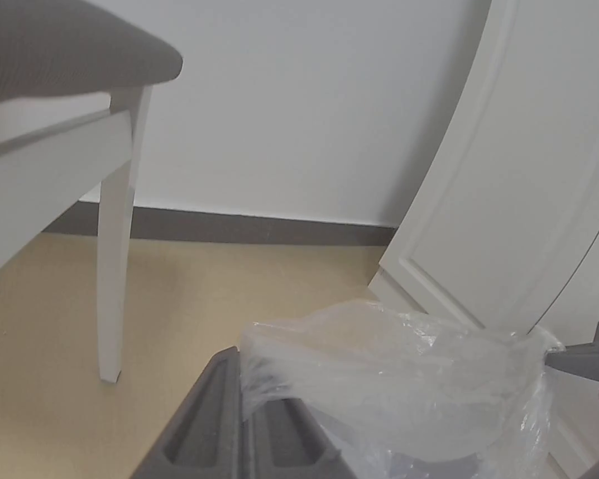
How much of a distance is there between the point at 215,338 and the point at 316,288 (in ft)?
1.08

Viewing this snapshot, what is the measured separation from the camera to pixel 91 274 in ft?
1.57

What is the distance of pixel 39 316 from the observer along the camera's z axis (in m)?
0.35

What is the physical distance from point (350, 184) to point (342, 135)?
0.566 ft

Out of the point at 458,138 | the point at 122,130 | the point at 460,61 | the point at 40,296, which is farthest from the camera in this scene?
the point at 460,61

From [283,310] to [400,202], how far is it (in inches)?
26.20

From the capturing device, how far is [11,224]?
7.7 centimetres

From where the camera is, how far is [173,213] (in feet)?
2.14

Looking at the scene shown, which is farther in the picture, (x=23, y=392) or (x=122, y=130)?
(x=23, y=392)

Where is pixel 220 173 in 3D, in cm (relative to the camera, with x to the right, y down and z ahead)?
(-18.4, -15.6, 65.4)

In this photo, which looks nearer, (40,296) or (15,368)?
(15,368)

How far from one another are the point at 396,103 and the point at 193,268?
0.72 m

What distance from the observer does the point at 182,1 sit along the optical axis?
400 mm

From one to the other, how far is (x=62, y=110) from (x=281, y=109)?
18.66 inches

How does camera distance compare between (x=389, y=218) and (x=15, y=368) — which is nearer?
(x=15, y=368)

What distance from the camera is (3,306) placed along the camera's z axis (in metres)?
0.32

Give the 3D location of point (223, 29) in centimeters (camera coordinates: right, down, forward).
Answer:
(-13.5, -41.2, 46.9)

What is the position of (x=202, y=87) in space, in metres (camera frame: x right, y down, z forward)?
(-0.189, -0.309, 0.517)

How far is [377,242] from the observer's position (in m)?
1.14

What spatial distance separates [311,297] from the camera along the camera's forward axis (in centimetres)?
72.7

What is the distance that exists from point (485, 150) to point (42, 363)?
35.66 inches

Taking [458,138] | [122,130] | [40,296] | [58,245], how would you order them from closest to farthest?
[122,130] → [40,296] → [58,245] → [458,138]

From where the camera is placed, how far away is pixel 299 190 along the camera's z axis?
2.644 feet
